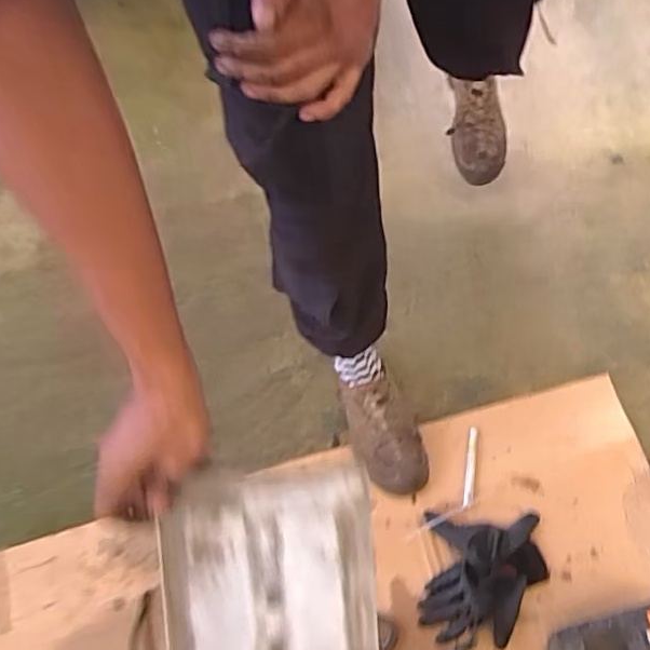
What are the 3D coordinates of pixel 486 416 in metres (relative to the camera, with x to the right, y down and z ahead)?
(0.284, 0.161, 1.015)

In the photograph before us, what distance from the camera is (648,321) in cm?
105.7

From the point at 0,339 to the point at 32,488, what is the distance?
0.332 m

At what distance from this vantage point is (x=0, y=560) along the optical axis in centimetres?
104.0

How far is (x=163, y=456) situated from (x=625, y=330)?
0.878m

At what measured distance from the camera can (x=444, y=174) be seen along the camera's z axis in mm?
1294

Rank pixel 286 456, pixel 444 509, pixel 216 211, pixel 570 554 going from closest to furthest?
pixel 570 554 → pixel 444 509 → pixel 286 456 → pixel 216 211

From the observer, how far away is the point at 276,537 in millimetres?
561

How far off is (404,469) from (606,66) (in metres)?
1.072

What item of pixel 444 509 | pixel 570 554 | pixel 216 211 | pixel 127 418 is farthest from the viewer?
pixel 216 211

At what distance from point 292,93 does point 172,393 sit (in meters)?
0.258

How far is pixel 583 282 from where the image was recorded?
112.7 cm

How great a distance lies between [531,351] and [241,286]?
595 millimetres

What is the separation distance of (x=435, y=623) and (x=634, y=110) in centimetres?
118.9

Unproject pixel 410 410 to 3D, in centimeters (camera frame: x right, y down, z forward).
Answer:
(15.3, 15.4, 104.0)

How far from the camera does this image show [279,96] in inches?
21.38

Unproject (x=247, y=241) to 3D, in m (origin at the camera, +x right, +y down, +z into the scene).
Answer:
(-0.144, -0.157, 1.357)

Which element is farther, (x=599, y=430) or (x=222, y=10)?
(x=599, y=430)

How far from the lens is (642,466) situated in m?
0.904

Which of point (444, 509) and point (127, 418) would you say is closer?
point (127, 418)

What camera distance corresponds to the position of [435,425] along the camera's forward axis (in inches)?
39.98

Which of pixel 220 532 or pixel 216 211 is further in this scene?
pixel 216 211

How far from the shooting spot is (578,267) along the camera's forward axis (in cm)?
115.0
